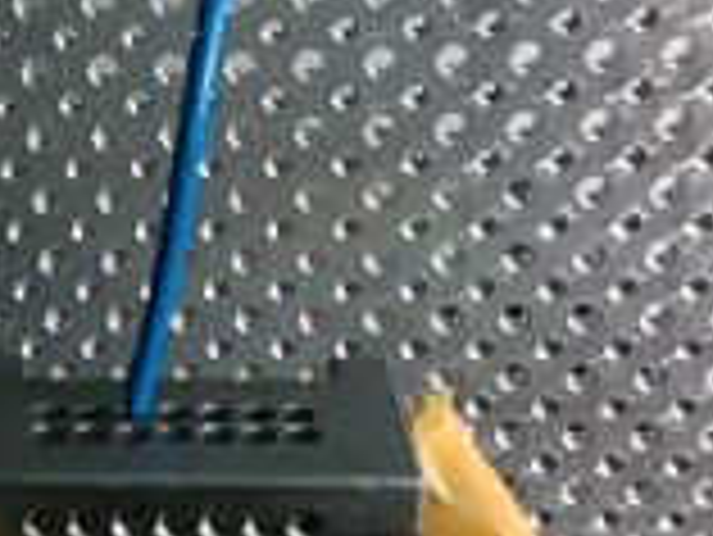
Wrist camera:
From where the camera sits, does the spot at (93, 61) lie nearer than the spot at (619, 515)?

yes

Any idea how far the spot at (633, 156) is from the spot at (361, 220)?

~7.9 centimetres

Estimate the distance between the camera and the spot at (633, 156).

~40.8 centimetres

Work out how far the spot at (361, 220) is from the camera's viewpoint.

~41.0 centimetres

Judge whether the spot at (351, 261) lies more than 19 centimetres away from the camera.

yes

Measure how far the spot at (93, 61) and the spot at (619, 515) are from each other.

~21.9 centimetres

